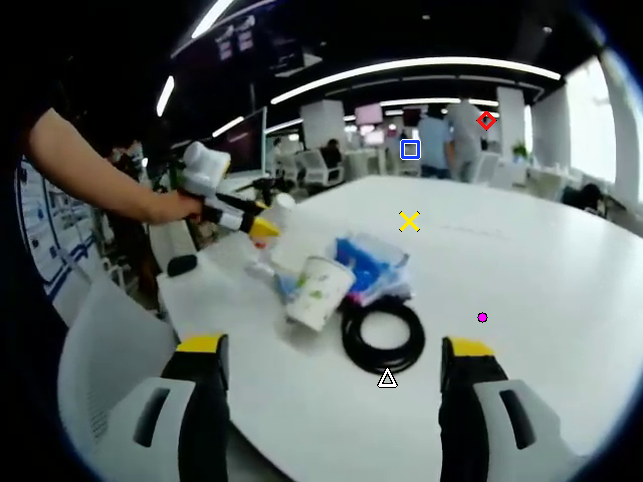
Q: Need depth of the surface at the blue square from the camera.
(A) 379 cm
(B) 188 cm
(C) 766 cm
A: A
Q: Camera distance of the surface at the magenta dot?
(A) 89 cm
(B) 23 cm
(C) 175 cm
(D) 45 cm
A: B
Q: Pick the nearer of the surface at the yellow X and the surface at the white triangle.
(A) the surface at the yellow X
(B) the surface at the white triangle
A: B
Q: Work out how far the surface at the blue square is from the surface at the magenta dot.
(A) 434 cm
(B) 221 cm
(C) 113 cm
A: A
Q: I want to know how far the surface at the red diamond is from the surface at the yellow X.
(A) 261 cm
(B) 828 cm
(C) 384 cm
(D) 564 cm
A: D
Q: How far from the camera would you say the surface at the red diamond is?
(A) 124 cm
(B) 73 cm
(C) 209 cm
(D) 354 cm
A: D
